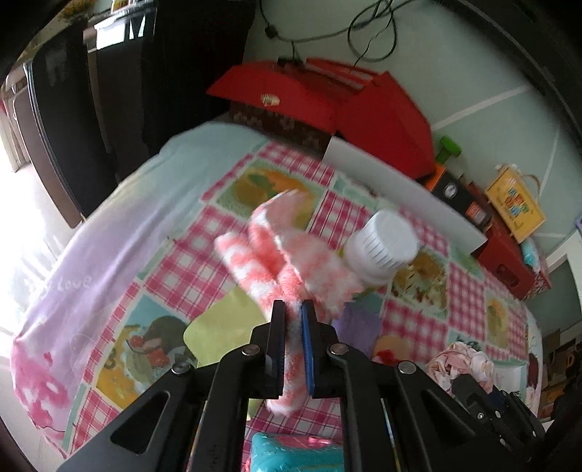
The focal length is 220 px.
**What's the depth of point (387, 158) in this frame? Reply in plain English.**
I'd estimate 0.361 meters.

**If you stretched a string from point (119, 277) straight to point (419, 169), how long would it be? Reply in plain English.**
I'd say 0.480 meters.

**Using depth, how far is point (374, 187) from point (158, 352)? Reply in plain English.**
About 0.428 meters apart.

